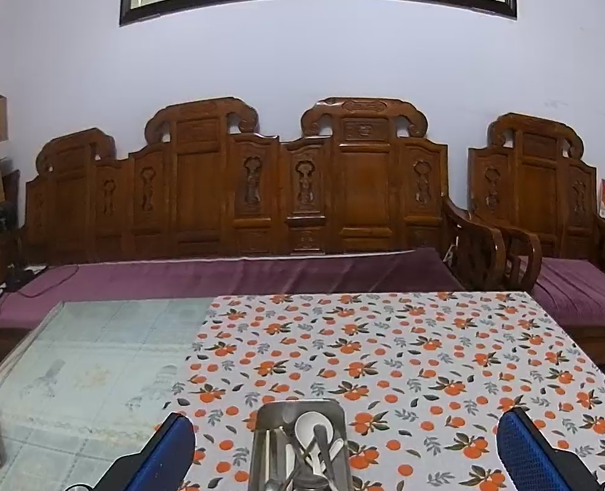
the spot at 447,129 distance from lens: 151.3 centimeters.
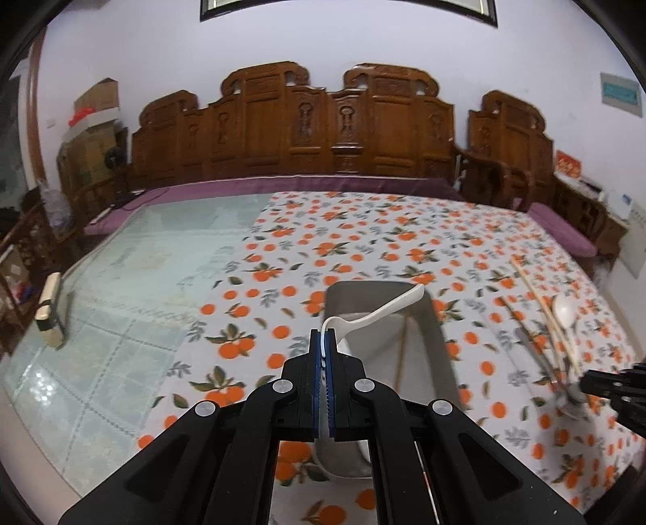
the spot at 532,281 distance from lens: 35.4 centimeters.
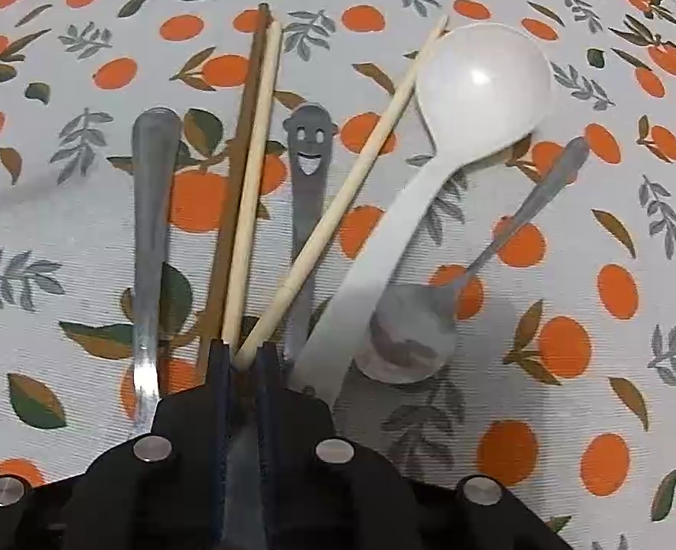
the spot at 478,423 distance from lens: 13.3 centimeters.
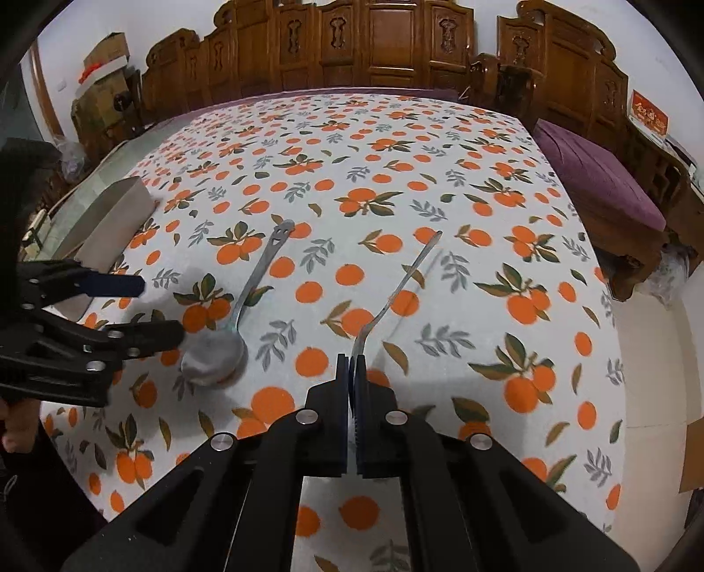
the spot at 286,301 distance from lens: 19.1 centimeters.
